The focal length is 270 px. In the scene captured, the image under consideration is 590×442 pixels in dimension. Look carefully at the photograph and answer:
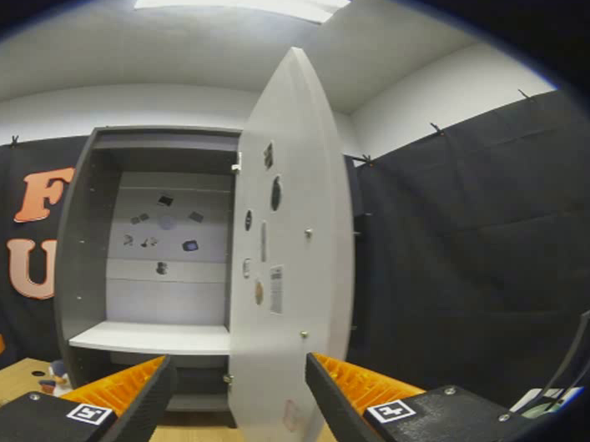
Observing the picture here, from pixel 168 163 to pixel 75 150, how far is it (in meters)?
0.653

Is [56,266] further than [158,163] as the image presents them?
No

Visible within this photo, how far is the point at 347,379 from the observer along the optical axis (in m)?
0.103

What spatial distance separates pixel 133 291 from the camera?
2.337 ft

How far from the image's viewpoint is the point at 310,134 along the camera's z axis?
22.7cm

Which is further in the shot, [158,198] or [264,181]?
[158,198]

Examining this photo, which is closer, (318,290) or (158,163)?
(318,290)

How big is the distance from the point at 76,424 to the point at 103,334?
0.686 metres

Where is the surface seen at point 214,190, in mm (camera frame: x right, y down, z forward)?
(-284, -129, 916)

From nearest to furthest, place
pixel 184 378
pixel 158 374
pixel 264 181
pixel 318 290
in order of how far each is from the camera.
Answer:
pixel 158 374 → pixel 318 290 → pixel 264 181 → pixel 184 378

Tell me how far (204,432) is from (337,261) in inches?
27.07

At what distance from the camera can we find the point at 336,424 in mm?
79

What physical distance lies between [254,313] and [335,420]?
27.9 centimetres

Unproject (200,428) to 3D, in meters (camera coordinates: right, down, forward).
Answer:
(-0.218, 0.622, 0.466)

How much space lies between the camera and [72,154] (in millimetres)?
890

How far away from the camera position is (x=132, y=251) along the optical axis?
29.30 inches

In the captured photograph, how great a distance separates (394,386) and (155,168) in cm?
91.4

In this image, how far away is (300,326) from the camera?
0.204m

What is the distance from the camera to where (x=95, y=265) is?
1.965 feet

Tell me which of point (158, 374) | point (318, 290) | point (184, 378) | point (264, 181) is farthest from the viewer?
point (184, 378)

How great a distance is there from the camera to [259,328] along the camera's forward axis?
0.317 m

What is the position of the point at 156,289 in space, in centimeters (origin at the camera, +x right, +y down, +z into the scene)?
(-44.2, 24.6, 74.2)

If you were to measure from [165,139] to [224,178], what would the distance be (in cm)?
33.1
